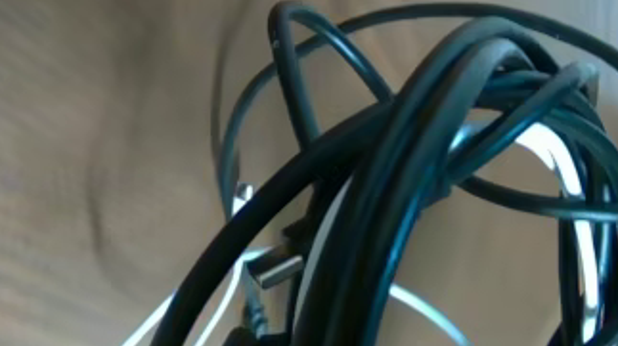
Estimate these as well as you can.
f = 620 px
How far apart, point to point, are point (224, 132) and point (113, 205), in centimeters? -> Roughly 5.7 cm in a straight line.
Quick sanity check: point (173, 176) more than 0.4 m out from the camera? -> No.
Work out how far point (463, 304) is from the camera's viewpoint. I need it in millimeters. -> Close to 592 mm.
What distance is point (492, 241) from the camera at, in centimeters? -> Estimated at 59.0 cm.
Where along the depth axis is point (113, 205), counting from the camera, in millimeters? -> Approximately 238 mm.
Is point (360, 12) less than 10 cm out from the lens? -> No.
